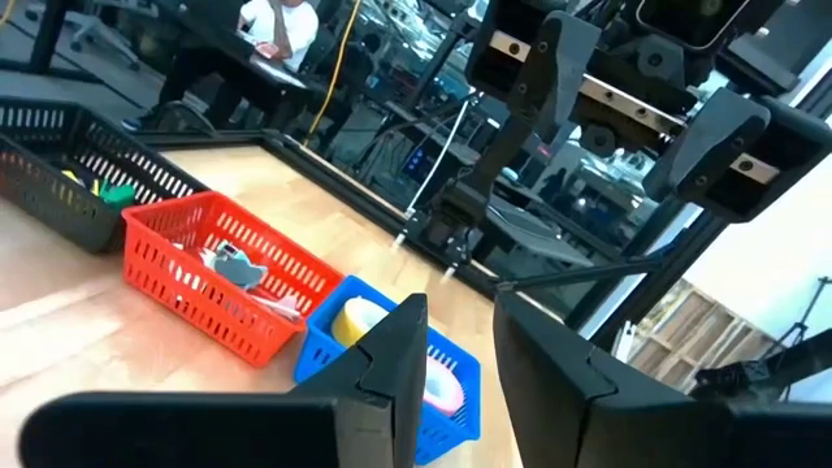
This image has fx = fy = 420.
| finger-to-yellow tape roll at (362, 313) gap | 0.27m |
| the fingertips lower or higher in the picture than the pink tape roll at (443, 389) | higher |
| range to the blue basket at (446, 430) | 0.31m |
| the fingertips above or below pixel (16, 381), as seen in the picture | above |
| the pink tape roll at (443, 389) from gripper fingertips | 0.26m |
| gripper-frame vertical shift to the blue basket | down: 0.18m |
